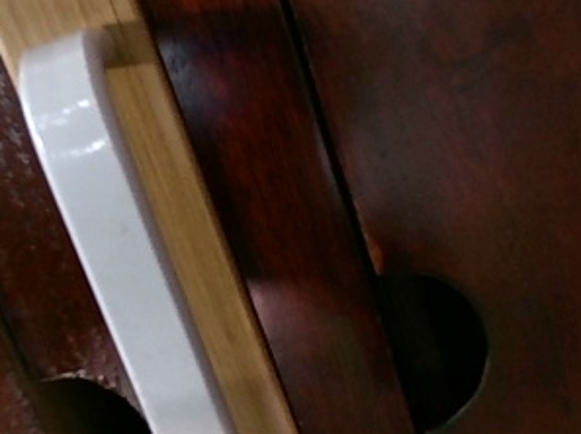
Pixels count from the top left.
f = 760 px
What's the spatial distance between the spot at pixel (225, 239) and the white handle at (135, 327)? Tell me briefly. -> 3.6 centimetres or so.
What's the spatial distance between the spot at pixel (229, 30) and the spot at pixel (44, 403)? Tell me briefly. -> 9.6 centimetres or so.
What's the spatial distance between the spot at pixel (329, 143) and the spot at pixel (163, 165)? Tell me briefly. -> 3.5 centimetres or so.
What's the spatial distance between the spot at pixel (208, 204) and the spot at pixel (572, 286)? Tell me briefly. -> 8.4 centimetres or so.
